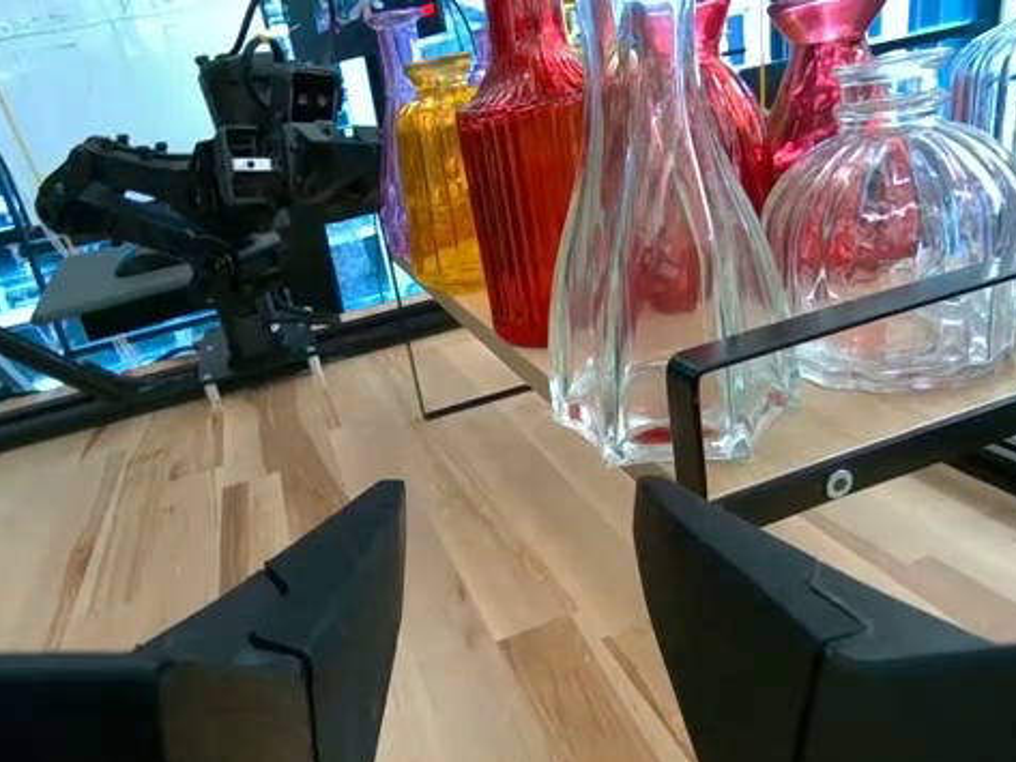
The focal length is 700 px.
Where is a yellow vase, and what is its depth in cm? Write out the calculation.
Position in the image: (447, 265)
Endpoints: (433, 60), (443, 291)
Apparent span = √((443 - 433)² + (291 - 60)²) = 231 px
True span ≈ 11.4 cm
Depth = focal length × true span / apparent span = 700 × 11.4 / 231 = 34.5 cm
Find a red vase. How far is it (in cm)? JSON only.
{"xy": [523, 114], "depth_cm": 23.4}
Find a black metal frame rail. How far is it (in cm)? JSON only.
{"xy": [948, 441], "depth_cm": 16.7}
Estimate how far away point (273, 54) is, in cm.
56.8
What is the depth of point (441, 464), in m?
0.501
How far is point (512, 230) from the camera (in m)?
0.256
